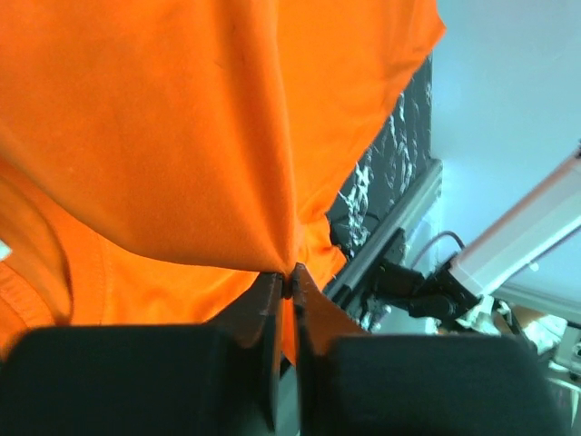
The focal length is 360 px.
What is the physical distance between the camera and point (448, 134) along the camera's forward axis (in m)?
0.671

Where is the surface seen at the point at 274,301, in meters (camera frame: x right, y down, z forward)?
(-0.005, 0.022, 0.096)

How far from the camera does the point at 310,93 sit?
33.0cm

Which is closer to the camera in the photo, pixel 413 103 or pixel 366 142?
pixel 366 142

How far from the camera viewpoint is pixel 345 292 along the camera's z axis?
0.478 m

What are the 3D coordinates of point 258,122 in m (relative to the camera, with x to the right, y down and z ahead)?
(-0.016, -0.048, 0.172)

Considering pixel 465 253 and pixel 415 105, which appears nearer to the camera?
pixel 465 253

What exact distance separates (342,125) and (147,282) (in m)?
0.258

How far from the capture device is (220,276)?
0.939 feet

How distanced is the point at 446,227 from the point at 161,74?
76.2 cm

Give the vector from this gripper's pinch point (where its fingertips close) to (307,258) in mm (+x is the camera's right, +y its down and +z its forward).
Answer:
(18, 20, 226)

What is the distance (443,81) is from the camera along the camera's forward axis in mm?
615

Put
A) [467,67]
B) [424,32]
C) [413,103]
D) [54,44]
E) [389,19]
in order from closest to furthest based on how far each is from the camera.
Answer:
[54,44] < [389,19] < [424,32] < [413,103] < [467,67]

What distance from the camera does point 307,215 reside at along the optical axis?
36.4 centimetres

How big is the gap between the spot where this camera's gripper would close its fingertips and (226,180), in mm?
46

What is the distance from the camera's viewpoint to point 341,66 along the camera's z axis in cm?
36.0

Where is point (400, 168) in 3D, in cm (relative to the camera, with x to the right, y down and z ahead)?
(17.0, -8.3, 55.2)

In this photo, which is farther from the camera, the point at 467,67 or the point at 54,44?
the point at 467,67

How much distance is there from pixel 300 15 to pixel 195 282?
237mm

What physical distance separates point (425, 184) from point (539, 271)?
12.35 inches

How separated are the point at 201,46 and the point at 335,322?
6.22 inches

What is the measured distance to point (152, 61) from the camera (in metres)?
0.169

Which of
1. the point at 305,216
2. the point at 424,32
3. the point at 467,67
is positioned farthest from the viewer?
the point at 467,67

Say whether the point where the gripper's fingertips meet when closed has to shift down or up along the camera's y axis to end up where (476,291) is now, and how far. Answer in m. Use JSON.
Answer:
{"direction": "down", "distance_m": 0.069}

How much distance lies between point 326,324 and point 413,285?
464 millimetres

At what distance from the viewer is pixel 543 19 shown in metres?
0.497

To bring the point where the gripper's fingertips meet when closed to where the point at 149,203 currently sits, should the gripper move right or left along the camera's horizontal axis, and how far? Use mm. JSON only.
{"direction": "left", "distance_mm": 59}
